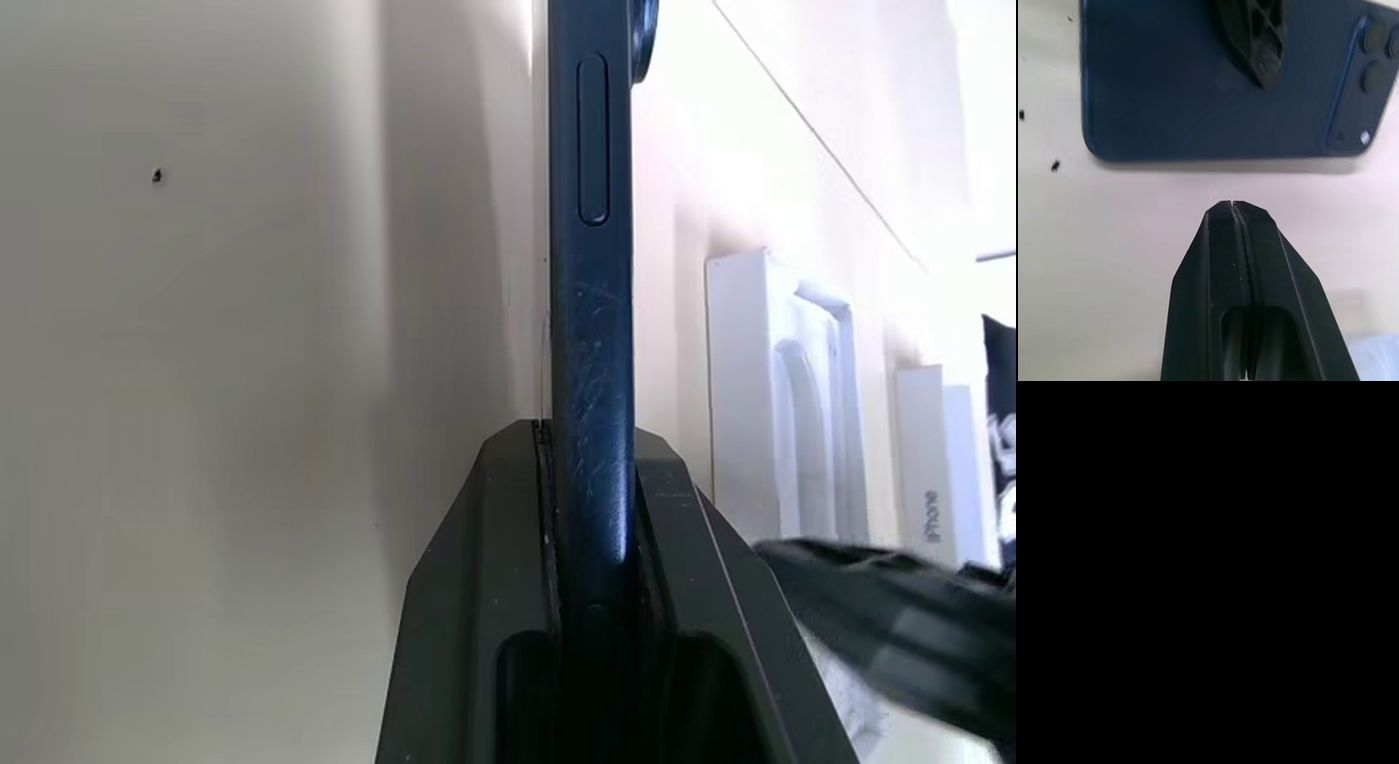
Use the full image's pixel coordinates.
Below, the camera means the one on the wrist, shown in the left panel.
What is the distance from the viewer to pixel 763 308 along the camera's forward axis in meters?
0.191

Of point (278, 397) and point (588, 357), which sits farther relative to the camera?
point (278, 397)

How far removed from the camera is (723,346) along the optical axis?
19.4cm

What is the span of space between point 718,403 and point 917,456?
10.72 inches

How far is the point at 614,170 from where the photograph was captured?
0.070 m

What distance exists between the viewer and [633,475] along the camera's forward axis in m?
0.066

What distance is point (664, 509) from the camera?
2.71 inches

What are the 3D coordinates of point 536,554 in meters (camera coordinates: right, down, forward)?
(0.003, 0.017, 0.063)

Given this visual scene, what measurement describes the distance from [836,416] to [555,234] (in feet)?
0.712

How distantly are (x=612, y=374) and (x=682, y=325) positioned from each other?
12.5cm

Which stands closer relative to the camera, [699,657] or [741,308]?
[699,657]

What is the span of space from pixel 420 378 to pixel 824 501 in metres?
0.184

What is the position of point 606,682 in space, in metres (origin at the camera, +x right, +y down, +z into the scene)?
(0.010, 0.031, 0.065)

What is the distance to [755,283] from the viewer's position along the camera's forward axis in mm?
192

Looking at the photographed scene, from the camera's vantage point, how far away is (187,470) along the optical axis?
0.272 ft

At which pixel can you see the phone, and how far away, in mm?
[592,238], 68 mm

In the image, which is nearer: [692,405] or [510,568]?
[510,568]

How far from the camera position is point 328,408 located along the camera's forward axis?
0.321 ft
